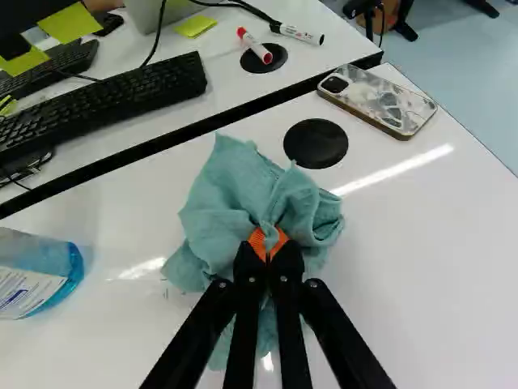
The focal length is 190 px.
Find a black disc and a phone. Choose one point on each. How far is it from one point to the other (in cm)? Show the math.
Black disc: at (316, 142), depth ≈ 27.4 cm
Phone: at (398, 111), depth ≈ 26.9 cm
Difference in the image plane ≈ 12.3 cm
Depth difference = 27.4 - 26.9 = 0.5 cm
Distance = sqrt(difference in the image plane^2 + depth difference^2) = sqrt(12.3^2 + 0.5^2) = 12.3 cm
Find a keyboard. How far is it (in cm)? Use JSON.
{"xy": [130, 93], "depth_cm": 31.8}
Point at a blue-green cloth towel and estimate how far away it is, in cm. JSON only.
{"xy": [241, 192], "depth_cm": 15.1}
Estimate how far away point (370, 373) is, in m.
0.078
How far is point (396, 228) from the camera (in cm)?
21.4
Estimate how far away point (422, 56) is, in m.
1.412
